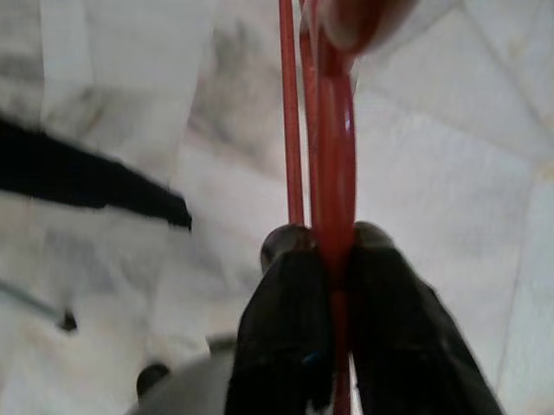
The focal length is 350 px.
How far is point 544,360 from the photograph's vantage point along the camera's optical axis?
0.569 m

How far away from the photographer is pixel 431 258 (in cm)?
60.2

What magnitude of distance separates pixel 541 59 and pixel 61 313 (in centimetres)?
99.5

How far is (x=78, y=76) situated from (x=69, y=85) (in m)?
0.029

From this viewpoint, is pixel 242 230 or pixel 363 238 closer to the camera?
pixel 363 238

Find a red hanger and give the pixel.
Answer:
(334, 130)

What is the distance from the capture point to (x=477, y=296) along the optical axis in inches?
23.23

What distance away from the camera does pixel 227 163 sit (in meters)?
0.665

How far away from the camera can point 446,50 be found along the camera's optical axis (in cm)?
62.2

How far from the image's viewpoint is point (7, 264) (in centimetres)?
72.9

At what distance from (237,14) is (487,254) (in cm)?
64.9

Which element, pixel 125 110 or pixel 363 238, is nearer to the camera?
pixel 363 238

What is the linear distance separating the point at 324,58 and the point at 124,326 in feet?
2.374

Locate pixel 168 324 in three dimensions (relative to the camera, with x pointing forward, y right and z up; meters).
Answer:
(0.660, -0.204, -0.225)

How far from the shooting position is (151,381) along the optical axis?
64.2 centimetres

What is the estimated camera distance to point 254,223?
0.647m

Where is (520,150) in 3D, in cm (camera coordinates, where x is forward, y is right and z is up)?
(59.1, 42.1, 9.5)
